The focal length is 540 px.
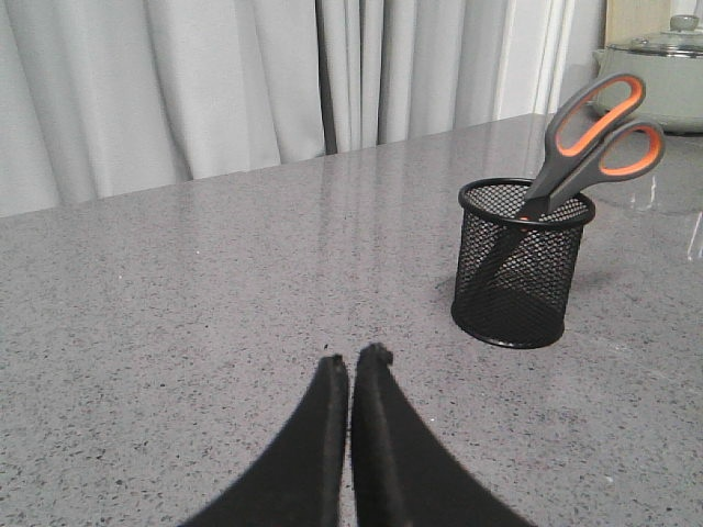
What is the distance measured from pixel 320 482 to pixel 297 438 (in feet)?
0.04

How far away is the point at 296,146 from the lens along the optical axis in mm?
816

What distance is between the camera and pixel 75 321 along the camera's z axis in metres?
0.40

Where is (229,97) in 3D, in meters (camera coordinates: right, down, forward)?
(-0.152, -0.178, 0.668)

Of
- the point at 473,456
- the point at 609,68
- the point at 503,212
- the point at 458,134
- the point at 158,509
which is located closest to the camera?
the point at 158,509

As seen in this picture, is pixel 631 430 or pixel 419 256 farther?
pixel 419 256

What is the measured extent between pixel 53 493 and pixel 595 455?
0.28 metres

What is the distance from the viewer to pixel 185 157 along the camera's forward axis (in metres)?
0.69

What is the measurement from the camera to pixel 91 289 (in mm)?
439

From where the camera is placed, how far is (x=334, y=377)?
0.10 meters

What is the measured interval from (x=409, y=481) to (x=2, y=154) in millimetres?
593

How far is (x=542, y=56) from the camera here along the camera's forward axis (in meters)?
1.06

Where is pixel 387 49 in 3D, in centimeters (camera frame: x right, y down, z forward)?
(5.4, -29.6, 84.0)

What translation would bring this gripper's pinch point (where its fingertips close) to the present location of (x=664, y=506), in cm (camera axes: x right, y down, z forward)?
(15.5, 9.9, 15.4)

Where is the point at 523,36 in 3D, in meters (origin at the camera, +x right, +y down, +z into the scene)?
(0.314, -0.377, 1.003)

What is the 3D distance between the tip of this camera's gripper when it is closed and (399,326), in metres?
0.29

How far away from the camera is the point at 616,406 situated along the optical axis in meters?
0.34

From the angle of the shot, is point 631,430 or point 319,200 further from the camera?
point 319,200

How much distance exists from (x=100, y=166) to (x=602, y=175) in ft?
1.66

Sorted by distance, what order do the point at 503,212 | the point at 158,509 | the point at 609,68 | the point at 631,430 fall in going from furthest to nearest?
the point at 609,68, the point at 503,212, the point at 631,430, the point at 158,509

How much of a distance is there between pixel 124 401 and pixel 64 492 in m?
0.07

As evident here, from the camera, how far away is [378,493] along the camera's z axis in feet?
0.23

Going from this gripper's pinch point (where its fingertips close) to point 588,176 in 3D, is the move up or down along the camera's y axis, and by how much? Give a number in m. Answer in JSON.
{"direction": "up", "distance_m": 0.078}

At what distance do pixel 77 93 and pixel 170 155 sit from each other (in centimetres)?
12.6

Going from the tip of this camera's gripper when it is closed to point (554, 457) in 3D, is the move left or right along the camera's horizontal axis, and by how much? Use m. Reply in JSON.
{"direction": "right", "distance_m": 0.110}

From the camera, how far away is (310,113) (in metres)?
0.81
